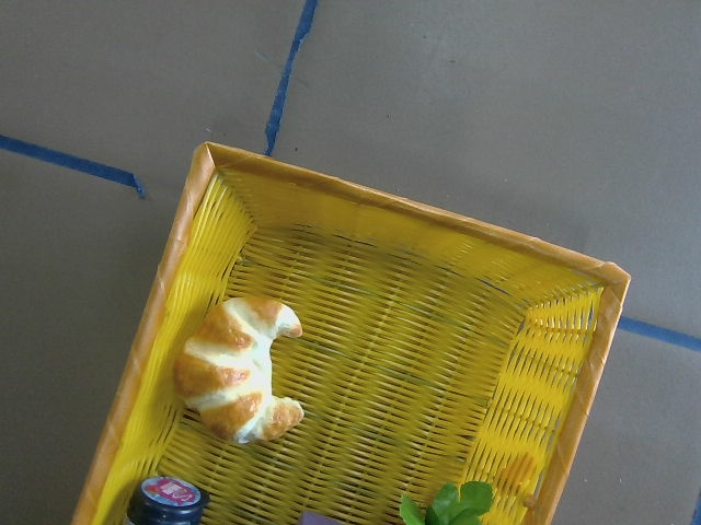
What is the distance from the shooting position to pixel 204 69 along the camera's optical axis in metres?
0.380

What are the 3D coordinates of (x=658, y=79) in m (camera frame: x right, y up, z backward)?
(0.236, 0.140, -0.388)

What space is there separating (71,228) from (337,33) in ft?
0.812

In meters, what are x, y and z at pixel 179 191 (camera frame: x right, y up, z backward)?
(-0.129, 0.052, -0.379)

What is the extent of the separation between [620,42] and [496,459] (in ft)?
1.074

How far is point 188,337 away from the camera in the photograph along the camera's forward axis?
34.4 centimetres

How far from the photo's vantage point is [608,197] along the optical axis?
0.387 meters

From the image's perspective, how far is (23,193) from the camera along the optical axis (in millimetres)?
377

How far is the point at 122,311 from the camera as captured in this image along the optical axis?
0.377 metres

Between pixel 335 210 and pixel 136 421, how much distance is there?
184 millimetres

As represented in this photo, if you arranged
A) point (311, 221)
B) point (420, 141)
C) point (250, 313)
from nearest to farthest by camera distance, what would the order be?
point (250, 313) < point (311, 221) < point (420, 141)

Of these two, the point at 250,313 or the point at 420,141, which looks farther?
the point at 420,141

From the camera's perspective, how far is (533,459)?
33.4 cm

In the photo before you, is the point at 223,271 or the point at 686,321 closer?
the point at 223,271

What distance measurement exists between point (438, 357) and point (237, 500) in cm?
18.0

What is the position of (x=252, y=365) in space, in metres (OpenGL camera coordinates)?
(-0.066, -0.070, -0.337)

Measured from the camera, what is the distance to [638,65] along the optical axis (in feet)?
1.272

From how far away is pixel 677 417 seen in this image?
385mm

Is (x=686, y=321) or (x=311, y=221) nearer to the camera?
(x=311, y=221)

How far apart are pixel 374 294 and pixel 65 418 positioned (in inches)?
9.72

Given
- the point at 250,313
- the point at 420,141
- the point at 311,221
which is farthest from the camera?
the point at 420,141

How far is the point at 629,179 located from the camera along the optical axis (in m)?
0.387

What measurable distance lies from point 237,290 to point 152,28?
0.207 metres
